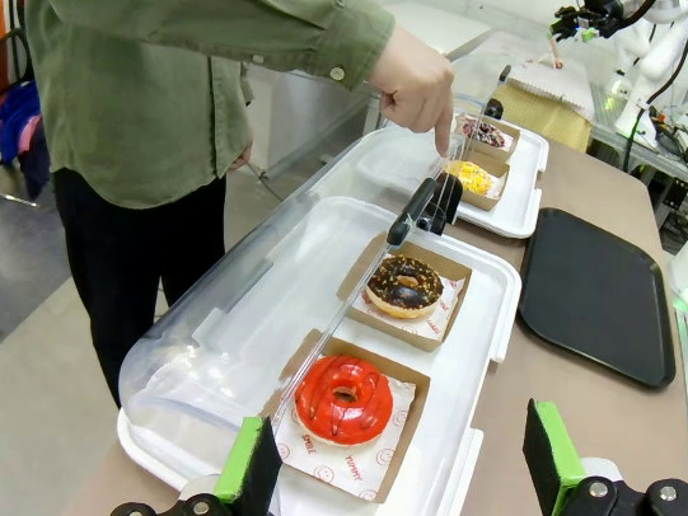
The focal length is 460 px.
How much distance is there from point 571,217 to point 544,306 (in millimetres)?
265

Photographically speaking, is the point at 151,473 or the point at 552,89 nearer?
the point at 151,473

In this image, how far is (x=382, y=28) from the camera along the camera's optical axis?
372 mm

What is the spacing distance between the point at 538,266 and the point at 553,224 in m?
0.14

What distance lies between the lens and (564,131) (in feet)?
4.91

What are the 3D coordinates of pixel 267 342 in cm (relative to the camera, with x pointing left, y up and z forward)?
(8.2, -9.0, 48.2)

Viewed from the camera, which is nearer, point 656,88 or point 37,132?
point 656,88

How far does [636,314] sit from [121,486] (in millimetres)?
710

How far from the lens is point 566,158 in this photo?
0.98 meters

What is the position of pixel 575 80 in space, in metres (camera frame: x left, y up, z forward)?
(-1.082, 0.855, 1.885)

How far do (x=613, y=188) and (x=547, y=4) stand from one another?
2.11m

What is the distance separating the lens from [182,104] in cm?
59.3

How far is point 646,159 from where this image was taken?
1.57 meters

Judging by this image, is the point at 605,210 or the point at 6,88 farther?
the point at 6,88

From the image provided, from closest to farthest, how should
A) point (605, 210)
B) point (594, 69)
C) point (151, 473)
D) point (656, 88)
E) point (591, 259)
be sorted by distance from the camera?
1. point (151, 473)
2. point (591, 259)
3. point (605, 210)
4. point (656, 88)
5. point (594, 69)

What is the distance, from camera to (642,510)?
0.08m

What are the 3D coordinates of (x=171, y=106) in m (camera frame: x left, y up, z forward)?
(0.235, 0.207, 0.575)

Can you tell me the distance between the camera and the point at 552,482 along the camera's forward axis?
0.10 metres

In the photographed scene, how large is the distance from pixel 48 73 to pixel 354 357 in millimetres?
508

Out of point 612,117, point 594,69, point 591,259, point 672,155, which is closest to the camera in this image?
point 591,259

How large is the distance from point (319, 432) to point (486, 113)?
2.820 feet

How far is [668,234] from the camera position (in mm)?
2336

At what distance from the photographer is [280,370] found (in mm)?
451
